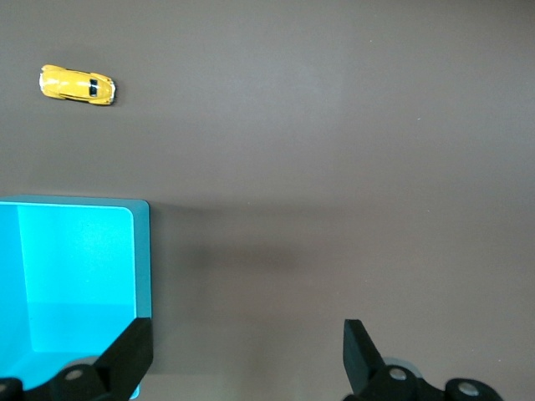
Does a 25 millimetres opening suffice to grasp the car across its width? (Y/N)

N

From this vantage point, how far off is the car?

491 millimetres from the camera.

